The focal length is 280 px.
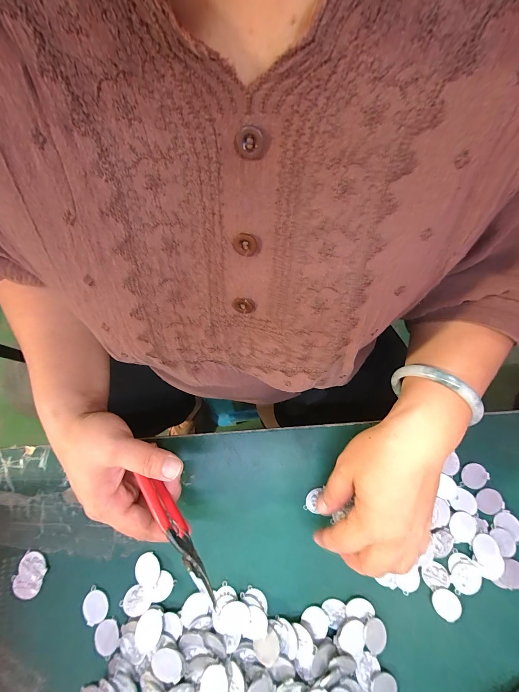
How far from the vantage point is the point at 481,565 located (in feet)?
0.811

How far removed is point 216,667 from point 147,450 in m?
0.189

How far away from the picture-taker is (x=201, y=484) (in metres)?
0.275

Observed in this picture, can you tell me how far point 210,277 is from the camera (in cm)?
16.4

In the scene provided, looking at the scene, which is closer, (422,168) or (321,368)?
(422,168)

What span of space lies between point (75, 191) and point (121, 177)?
0.084 ft

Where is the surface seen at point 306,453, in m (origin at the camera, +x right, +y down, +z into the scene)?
(0.048, 0.109, 0.281)

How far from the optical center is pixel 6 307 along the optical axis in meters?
0.269

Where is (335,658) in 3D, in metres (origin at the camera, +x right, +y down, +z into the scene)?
(0.062, 0.256, 0.228)

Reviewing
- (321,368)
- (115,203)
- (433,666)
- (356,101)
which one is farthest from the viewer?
(433,666)

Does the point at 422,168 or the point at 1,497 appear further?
the point at 1,497

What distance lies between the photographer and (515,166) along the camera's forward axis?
0.442 feet

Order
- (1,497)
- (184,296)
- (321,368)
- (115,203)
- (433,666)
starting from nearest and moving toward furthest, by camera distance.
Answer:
(115,203), (184,296), (321,368), (433,666), (1,497)

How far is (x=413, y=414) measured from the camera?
0.204 meters

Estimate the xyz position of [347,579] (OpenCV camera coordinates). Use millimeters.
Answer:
(79, 211, 252)

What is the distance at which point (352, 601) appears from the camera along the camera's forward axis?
0.247m

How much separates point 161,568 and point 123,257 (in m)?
0.271

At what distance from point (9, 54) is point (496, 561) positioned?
0.462 m

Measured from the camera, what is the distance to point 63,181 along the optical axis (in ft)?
0.455

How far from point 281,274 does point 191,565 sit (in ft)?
0.666

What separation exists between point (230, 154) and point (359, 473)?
22.0cm

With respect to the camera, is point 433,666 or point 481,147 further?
point 433,666

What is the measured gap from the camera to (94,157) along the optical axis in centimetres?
13.4
